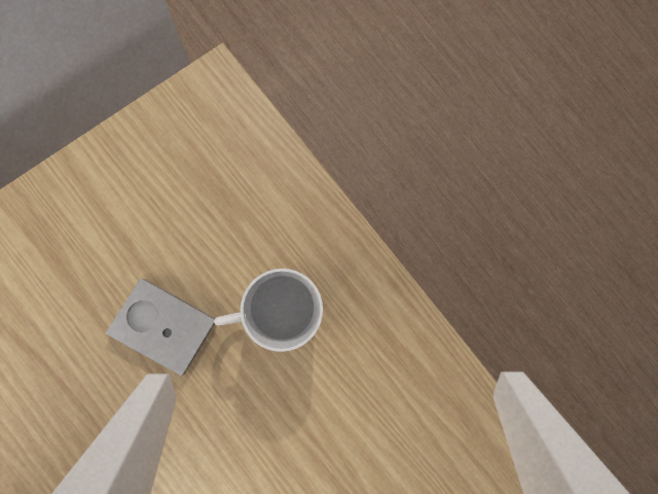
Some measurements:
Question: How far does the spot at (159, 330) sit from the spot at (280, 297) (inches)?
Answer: Approx. 6 inches.

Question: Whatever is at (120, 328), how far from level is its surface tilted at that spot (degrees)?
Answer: Approx. 0°.

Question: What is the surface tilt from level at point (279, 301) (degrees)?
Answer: Approx. 0°.

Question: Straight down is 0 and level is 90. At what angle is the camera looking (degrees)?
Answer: Approx. 9°.

